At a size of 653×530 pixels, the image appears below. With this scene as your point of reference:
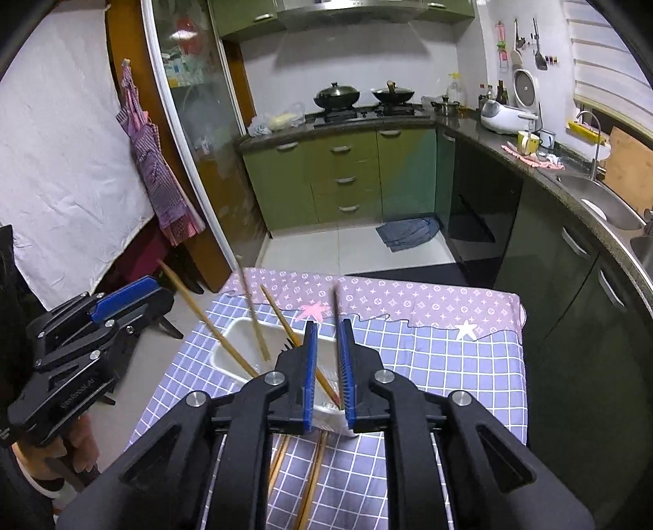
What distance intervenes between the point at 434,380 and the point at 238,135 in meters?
1.783

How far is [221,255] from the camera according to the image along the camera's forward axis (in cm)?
136.6

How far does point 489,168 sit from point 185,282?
6.430ft

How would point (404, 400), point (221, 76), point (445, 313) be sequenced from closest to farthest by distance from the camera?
point (404, 400)
point (445, 313)
point (221, 76)

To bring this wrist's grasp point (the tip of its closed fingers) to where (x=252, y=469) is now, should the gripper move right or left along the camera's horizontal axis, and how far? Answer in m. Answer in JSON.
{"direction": "left", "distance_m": 0.017}

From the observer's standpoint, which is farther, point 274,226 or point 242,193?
point 274,226

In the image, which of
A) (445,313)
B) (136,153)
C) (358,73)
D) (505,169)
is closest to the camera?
(445,313)

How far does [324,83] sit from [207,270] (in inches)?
63.91

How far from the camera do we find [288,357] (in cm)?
9.2

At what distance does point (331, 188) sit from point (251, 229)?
614mm

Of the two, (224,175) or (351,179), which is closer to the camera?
(224,175)

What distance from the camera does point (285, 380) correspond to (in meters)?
0.074

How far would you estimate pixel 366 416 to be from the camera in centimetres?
6.1

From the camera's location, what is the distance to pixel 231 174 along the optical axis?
1401 millimetres

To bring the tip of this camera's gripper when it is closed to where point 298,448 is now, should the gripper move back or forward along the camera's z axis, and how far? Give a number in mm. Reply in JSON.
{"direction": "forward", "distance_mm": 139}

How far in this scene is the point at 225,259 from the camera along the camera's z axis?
139.2cm

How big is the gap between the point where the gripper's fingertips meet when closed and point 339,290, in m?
0.343

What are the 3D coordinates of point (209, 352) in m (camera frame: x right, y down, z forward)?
(-0.210, 0.153, 0.408)

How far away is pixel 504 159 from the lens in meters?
0.696

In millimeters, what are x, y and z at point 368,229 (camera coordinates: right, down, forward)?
(331, -298, 1865)

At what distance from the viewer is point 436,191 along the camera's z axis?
1.593 meters

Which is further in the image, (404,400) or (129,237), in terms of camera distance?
(129,237)

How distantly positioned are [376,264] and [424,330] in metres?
1.231

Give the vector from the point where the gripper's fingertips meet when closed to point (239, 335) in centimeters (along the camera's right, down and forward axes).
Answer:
(-9.0, 3.4, 11.9)

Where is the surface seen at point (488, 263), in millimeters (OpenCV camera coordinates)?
(783, -25, 1019)

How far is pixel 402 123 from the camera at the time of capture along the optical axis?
1.313 meters

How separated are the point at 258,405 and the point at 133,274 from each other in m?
1.401
